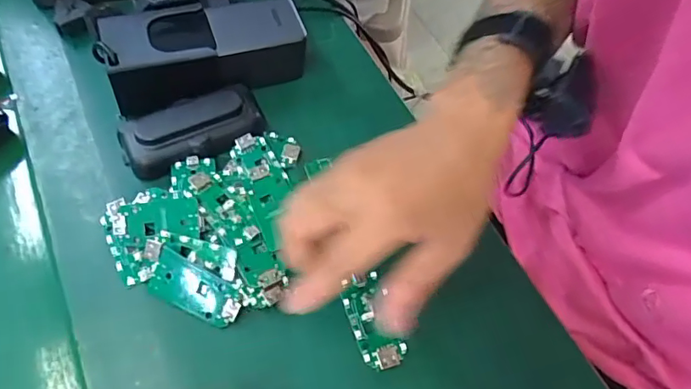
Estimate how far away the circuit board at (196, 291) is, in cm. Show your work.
Edge pixels: (158, 260), (243, 307)
Actual size: about 6.4 cm
Size in pixels = sqrt((243 - 158)^2 + (307 - 260)^2) = 97 px
Focal length: about 510 px
Distance = focal length * actual size / size in pixels = 510 * 6.4 / 97 = 33.6 cm
